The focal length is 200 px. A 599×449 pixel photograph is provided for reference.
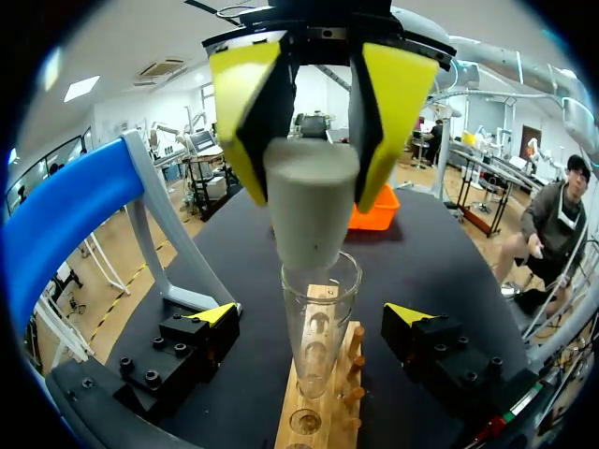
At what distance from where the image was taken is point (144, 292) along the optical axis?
1.173 metres

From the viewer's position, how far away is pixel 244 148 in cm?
6.8

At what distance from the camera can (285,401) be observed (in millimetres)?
148

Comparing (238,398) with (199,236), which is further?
(199,236)

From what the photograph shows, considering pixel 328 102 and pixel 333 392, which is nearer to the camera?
pixel 333 392

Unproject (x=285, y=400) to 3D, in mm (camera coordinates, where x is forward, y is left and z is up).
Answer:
(149, 24, -171)

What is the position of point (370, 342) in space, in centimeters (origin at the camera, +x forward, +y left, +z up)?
(22.0, -7.8, -13.9)

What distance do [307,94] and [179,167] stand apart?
356.7 centimetres

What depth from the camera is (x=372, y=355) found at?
0.204 meters

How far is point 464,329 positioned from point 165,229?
414 mm

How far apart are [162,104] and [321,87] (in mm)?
4125

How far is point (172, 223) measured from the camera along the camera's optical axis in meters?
0.174

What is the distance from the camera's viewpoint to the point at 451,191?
260.1cm

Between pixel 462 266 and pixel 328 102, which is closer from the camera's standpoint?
pixel 462 266

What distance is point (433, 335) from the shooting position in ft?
0.206

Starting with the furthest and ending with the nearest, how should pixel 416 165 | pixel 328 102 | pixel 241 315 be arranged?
pixel 328 102
pixel 416 165
pixel 241 315

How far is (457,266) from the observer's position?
31.5cm

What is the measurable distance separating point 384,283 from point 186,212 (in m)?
2.692

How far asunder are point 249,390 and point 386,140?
10.23 inches

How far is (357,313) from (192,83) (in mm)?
6237

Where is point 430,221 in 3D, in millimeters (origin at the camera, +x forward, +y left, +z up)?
(453, -317, 34)

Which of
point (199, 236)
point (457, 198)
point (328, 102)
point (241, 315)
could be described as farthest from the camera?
point (328, 102)

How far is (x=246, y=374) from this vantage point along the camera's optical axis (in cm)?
18.7
